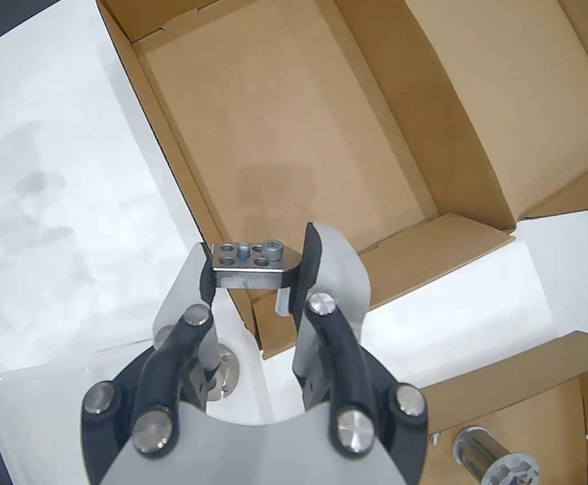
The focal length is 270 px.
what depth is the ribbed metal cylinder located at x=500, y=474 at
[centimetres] Around 23.2 cm
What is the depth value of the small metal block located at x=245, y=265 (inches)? Around 4.5 in
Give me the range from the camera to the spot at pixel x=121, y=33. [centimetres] Around 20.9 cm
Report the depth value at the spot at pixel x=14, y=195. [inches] Around 9.5 in
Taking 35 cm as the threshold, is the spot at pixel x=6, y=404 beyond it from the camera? Nope
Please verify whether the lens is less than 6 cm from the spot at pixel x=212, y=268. Nope
